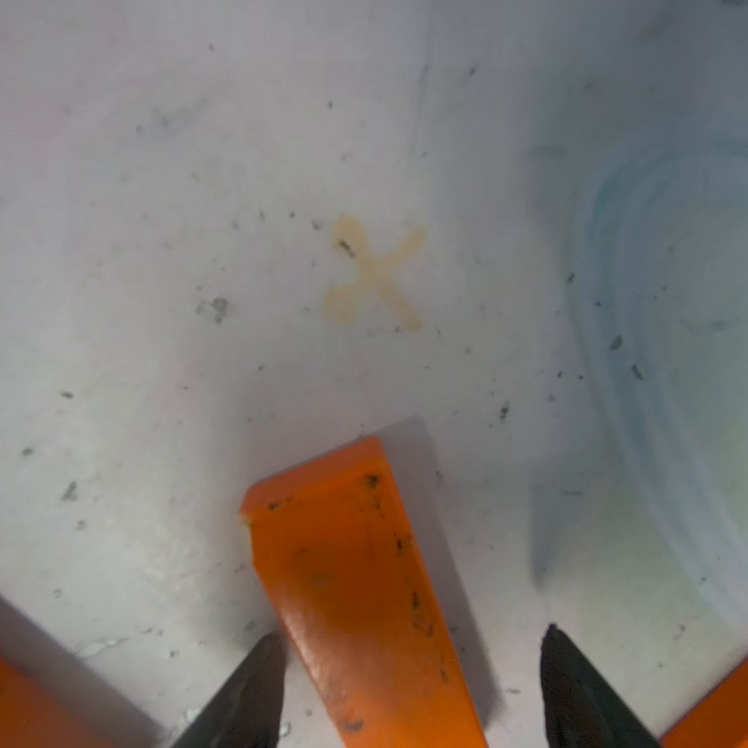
**Question:** Do you know how far the fingertips are from the loose orange block @ 356,570? Answer in inches. A rough figure will do. Say it as you would aloud.
**Answer:** One inch

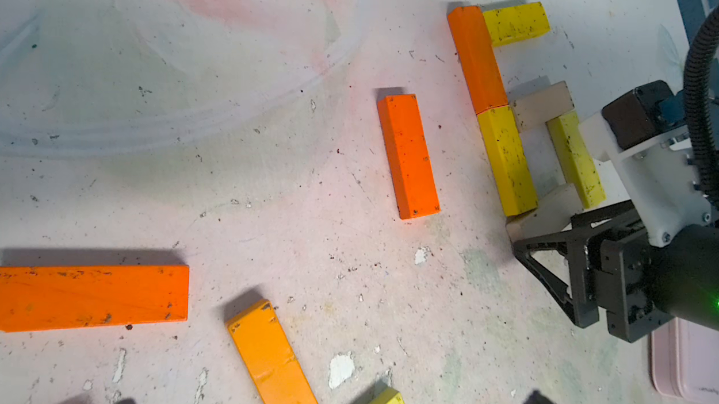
**Question:** Do you know how far the fingertips are from the orange bar @ 478,60? Answer in inches. A rough figure will do. Say it as you would aloud.
**Answer:** Twelve inches

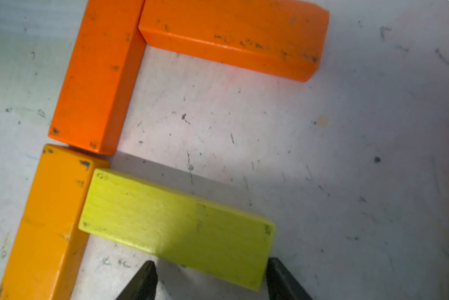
**Question:** Do you know how far the fingertips are from the yellow bar @ 176,226? Answer in inches. A rough figure will do. Say it as you would aloud.
**Answer:** One inch

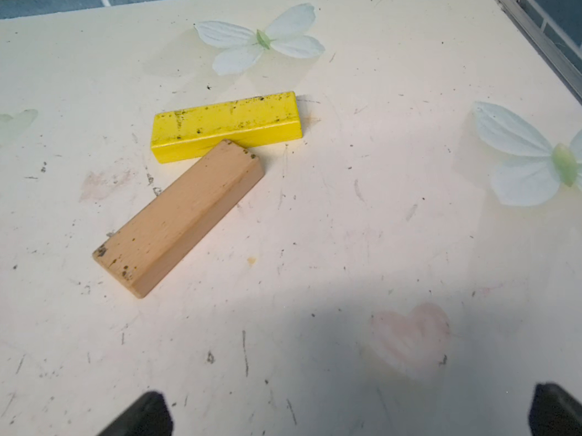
**Question:** Do you know how far the fingertips are from the tan block @ 179,216? Answer in inches. A rough figure will do. Say it as you would aloud.
**Answer:** Five inches

